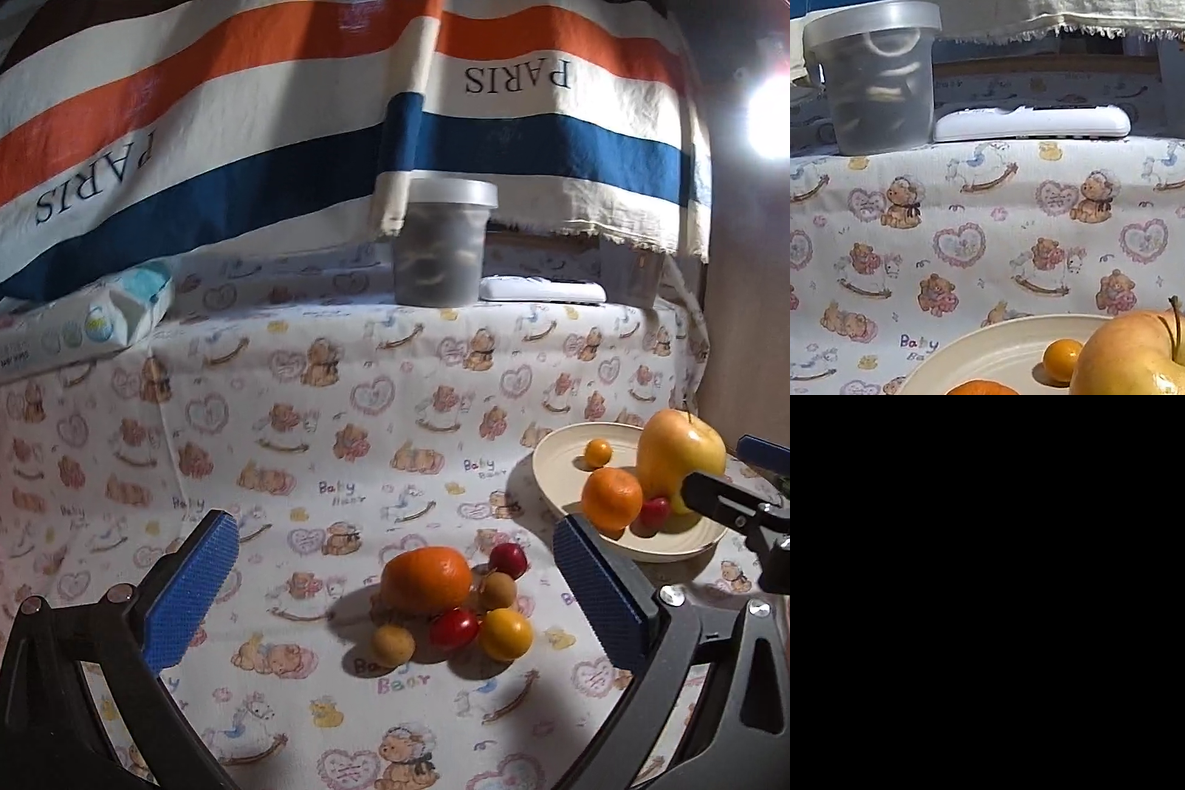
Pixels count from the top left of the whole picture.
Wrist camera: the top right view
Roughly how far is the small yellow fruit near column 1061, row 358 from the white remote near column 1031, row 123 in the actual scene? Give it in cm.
Roughly 16cm
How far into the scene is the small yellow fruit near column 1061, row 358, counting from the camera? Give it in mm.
Roughly 243mm
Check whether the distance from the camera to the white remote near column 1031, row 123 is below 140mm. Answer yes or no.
No
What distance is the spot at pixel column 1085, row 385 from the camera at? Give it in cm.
Roughly 16cm
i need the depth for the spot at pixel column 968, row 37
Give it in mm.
Roughly 335mm
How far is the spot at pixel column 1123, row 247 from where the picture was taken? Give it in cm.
Roughly 29cm
